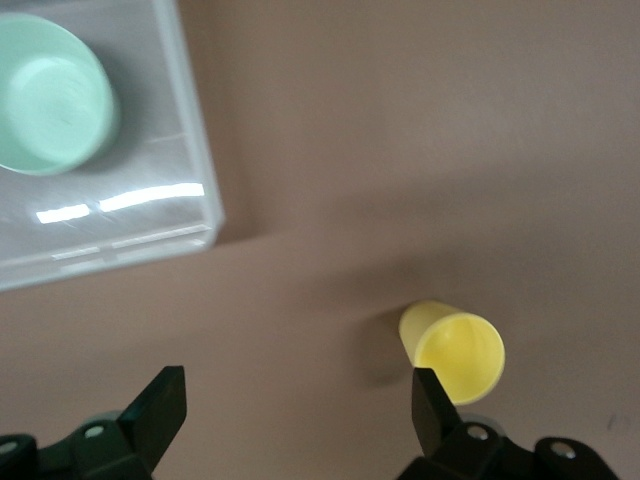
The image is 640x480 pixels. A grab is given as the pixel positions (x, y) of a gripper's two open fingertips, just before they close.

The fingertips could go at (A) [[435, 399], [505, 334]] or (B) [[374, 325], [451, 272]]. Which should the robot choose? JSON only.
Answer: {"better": "A", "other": "slips"}

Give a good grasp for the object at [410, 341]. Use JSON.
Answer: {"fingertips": [[438, 388], [465, 297]]}

